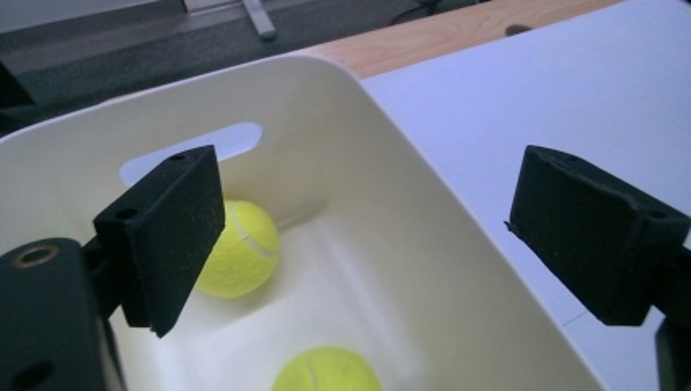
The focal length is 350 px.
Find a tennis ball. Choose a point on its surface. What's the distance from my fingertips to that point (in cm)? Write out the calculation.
Where the fingertips would meet: at (360, 180), depth ≈ 10.8 cm
Tennis ball: at (243, 258), depth ≈ 22.8 cm
Ahead = object depth - fingertip depth = 22.8 - 10.8 = 12.0 cm
Right of the fingertips ≈ -7.0 cm
Down from the fingertips ≈ 4.5 cm
Total distance = sqrt(ahead^2 + right^2 + down^2) = sqrt(12.0^2 + (-7.0)^2 + 4.5^2) = 14.6 cm
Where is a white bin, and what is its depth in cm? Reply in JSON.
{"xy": [395, 287], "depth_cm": 24.9}
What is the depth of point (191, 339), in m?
0.243
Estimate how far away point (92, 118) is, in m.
0.165
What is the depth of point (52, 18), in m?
1.389
